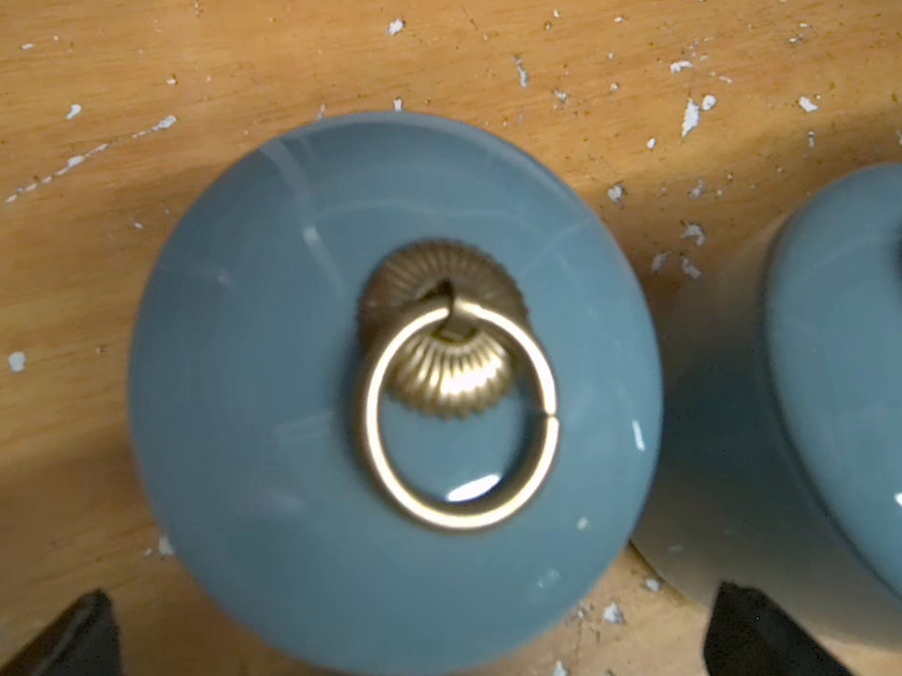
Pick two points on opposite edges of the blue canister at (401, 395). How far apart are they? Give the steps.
True span ≈ 7.1 cm
Endpoints: (129, 395), (660, 395)
Apparent span = 660 - 129 = 531 px
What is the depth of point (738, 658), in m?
0.082
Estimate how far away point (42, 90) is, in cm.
18.3
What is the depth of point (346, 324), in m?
0.079
